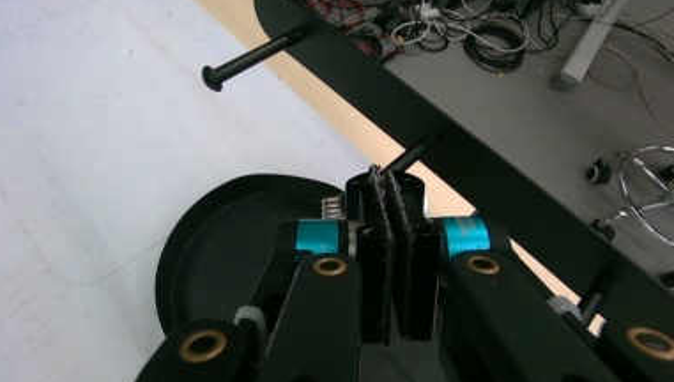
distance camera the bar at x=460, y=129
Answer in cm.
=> 11.0 centimetres.
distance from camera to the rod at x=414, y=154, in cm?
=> About 11.4 centimetres.
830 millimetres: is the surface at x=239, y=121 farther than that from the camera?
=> Nope
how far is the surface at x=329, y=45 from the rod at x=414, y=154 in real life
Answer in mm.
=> The distance is about 50 millimetres.
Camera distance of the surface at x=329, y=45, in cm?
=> The camera is 13.1 centimetres from the surface at x=329, y=45.
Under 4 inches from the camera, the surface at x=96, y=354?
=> Nope
